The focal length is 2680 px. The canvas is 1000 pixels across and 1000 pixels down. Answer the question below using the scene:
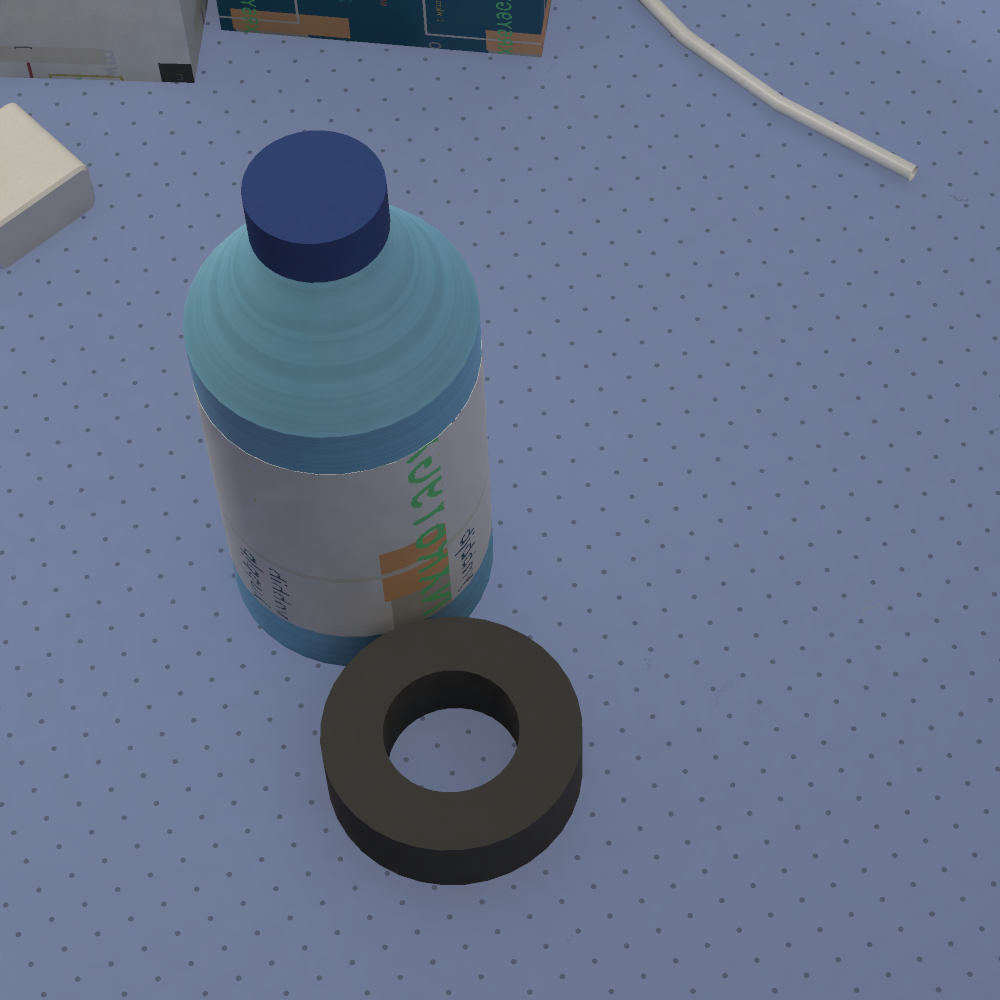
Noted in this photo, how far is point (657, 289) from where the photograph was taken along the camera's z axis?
71.5cm

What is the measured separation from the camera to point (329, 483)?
58.6 centimetres

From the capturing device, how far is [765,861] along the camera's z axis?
625 mm

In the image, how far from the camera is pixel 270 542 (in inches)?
24.26

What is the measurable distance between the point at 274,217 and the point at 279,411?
1.78 inches

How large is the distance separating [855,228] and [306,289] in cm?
21.7

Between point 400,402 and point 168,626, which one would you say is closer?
point 400,402

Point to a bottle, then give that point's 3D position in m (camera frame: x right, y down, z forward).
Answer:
(342, 403), at (-0.033, -0.020, 0.568)

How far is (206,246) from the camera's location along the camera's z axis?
727mm

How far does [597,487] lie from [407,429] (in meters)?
0.115

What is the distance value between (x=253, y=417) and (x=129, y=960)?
0.135 meters

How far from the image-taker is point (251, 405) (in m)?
0.572

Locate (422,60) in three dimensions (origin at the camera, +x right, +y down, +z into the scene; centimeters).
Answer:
(-2.2, -12.5, 76.1)

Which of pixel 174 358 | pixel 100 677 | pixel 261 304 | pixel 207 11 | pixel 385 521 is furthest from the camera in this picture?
pixel 207 11

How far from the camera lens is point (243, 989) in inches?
24.08

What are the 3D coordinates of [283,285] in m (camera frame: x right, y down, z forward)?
(-0.045, -0.045, 0.560)

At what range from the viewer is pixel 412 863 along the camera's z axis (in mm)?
617

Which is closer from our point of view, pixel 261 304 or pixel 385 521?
pixel 261 304
